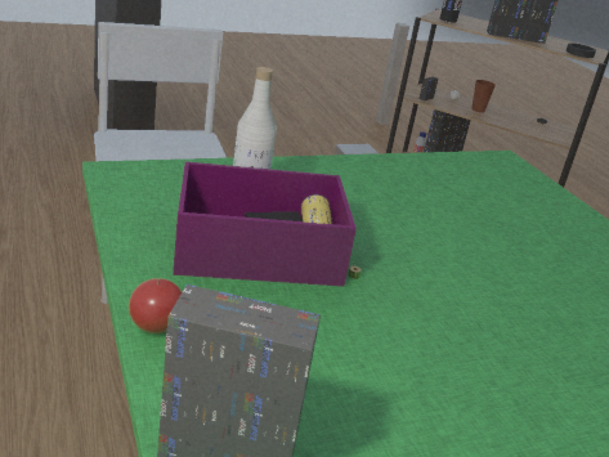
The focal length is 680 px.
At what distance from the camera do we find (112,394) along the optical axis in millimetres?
1992

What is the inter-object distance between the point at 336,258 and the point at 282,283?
10.5 centimetres

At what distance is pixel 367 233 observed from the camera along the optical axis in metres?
1.396

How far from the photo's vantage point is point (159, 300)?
1.003 metres

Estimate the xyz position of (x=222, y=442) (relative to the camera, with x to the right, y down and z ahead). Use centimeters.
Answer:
(-9.6, 24.8, 82.2)

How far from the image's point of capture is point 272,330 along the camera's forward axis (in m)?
0.753

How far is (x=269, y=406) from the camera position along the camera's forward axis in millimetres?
783

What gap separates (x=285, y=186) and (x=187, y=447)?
23.78 inches

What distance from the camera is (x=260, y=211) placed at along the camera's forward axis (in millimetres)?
1349

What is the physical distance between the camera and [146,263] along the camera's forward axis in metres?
1.194

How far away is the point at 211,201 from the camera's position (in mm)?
1327

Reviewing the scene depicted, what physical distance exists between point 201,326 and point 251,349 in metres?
0.059

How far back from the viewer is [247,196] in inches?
52.30

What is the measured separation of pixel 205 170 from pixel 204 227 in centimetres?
19.2

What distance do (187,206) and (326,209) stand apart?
0.900 feet

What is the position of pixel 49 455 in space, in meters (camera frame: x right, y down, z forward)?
(-0.647, 0.573, 1.790)

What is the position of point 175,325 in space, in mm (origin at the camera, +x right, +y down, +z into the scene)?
(-139, 104, 750)
